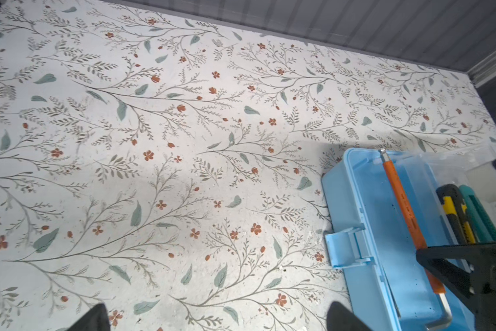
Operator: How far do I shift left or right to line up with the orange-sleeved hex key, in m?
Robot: Right 0.311 m.
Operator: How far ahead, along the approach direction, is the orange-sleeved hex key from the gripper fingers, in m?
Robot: Approximately 0.128 m.
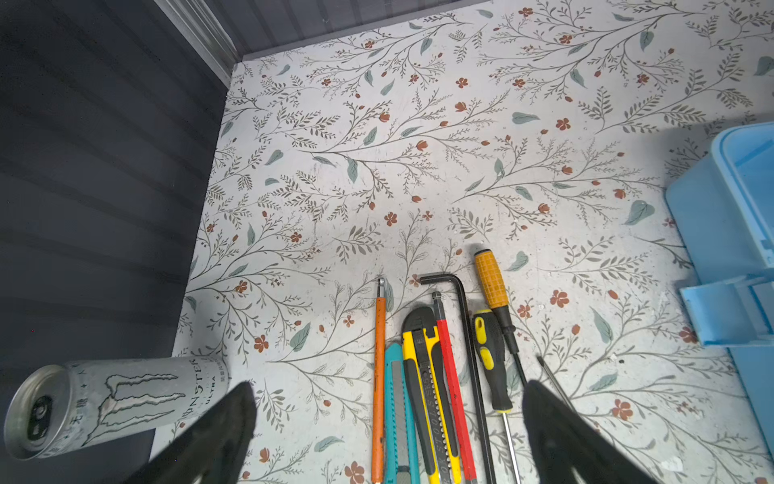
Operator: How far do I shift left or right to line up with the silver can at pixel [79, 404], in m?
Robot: Left 0.209 m.
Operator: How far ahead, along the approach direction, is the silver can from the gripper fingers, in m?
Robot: Approximately 0.061 m.
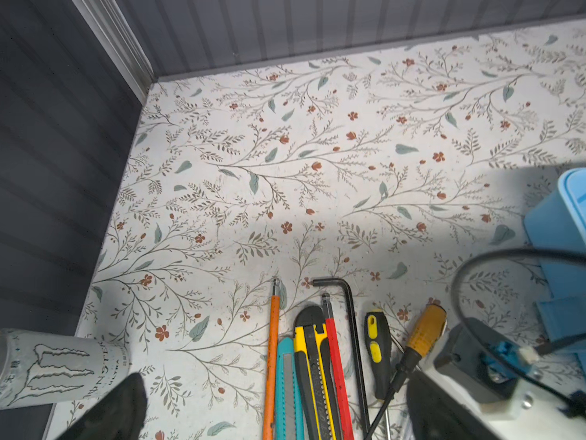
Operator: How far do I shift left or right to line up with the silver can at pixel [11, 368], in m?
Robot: Left 0.199 m.
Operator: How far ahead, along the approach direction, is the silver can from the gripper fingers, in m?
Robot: Approximately 0.079 m.
